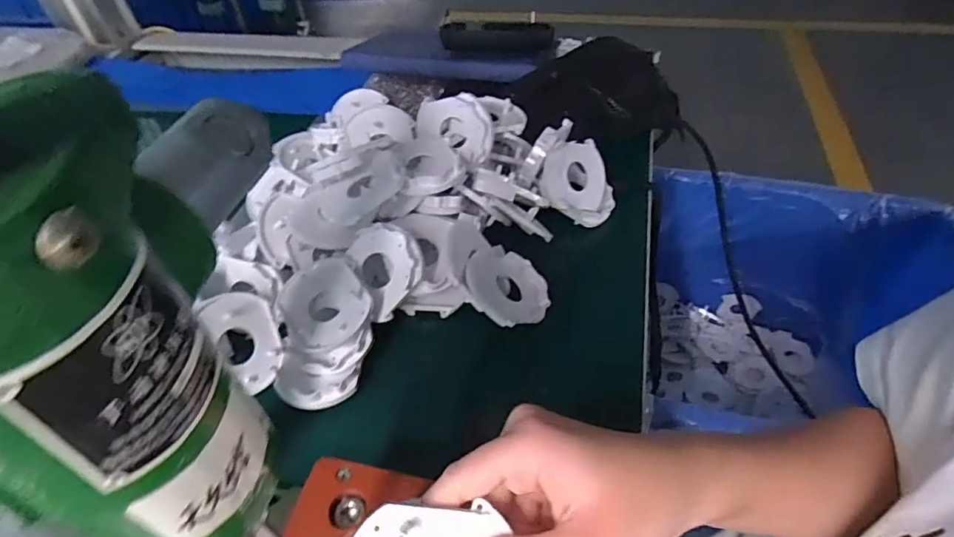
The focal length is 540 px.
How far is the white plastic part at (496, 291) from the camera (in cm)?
40.2
